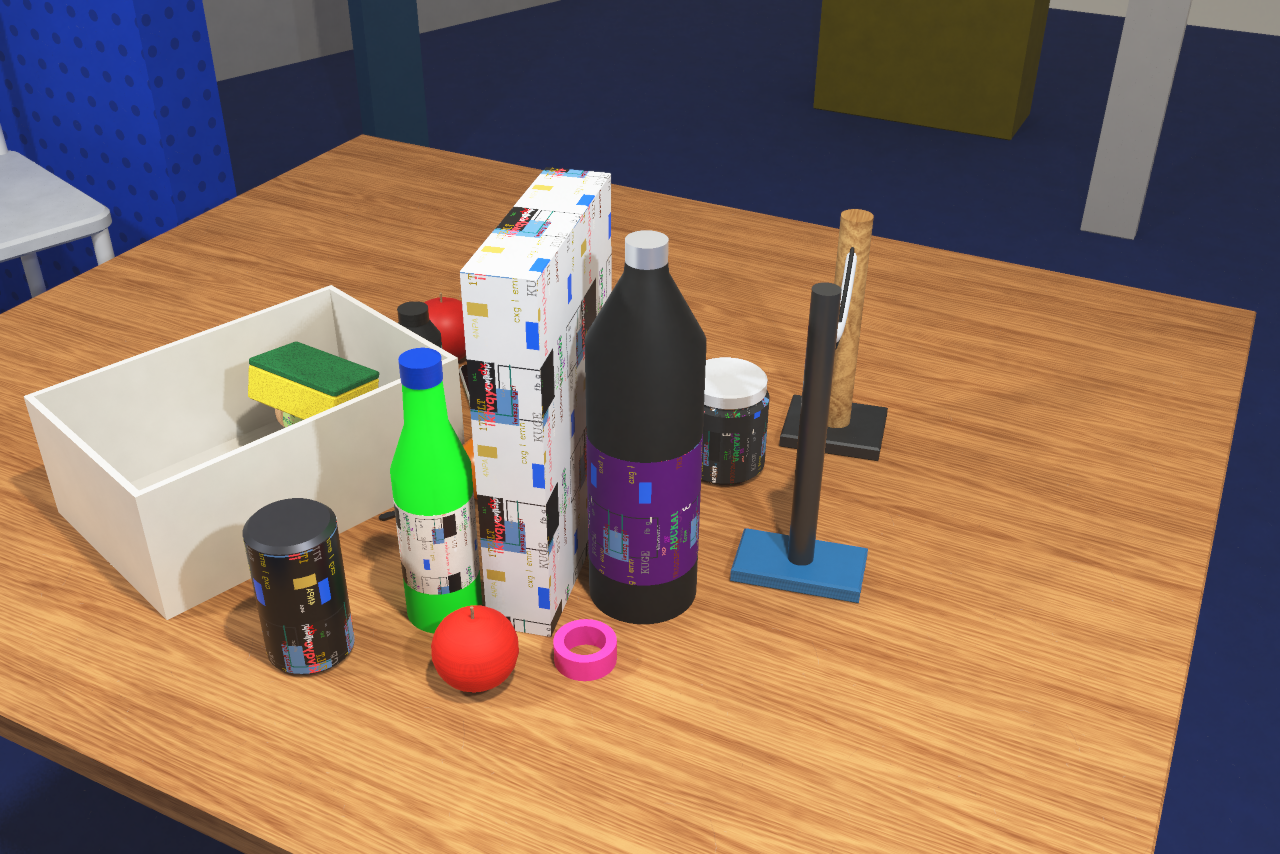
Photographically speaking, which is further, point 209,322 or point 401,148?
point 401,148

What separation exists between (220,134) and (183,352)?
4.444 feet

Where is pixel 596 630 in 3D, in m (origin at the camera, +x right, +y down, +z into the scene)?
(-0.033, 0.156, 0.964)

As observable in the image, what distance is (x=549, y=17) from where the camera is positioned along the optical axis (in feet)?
15.70

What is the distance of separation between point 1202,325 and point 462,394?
0.83 metres

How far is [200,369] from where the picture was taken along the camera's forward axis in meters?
1.15

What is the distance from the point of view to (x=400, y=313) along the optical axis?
1.22 metres

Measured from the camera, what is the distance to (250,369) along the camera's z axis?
1.12 metres

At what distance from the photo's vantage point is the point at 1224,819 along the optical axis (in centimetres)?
160.1

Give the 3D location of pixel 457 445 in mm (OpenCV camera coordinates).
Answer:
(-134, 14, 920)

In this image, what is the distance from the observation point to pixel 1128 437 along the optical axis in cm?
122.9

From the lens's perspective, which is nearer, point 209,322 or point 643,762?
point 643,762

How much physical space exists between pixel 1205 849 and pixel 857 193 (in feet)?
6.95

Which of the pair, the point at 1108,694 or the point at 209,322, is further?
the point at 209,322

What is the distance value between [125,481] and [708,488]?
49.5 centimetres

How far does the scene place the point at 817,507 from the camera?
100.8 cm

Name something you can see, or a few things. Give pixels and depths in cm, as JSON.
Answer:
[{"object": "bottle", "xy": [433, 499], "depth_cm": 91.5}]

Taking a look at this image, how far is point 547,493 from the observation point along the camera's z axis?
2.994 ft
